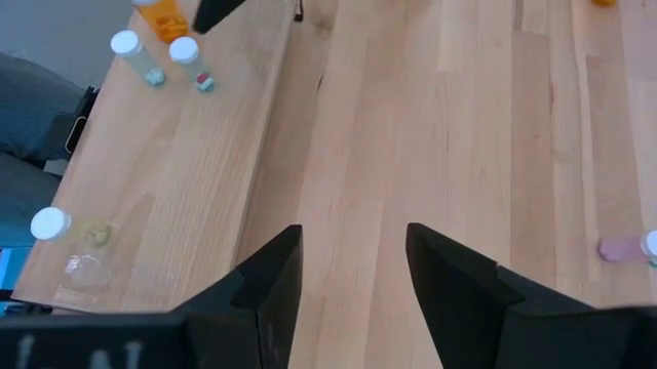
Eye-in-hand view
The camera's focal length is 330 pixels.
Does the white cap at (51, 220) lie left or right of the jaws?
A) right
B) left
B
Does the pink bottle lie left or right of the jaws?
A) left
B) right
B
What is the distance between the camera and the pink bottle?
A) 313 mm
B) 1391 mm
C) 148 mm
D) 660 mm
A
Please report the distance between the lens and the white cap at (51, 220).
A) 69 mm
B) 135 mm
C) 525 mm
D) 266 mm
D
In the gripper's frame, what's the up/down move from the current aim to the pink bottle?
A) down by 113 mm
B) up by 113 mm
A
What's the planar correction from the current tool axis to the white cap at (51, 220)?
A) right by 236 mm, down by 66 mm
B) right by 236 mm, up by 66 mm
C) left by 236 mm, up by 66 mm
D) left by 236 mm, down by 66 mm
D
